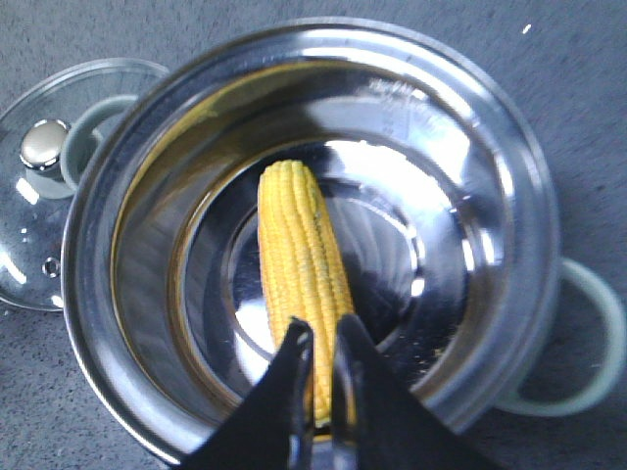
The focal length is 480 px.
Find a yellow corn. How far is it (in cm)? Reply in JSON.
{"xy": [299, 265], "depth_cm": 26.6}
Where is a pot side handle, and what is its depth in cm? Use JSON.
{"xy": [588, 343], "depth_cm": 32.0}
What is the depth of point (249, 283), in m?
0.338
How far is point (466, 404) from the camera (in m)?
0.194
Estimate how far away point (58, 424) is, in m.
0.343
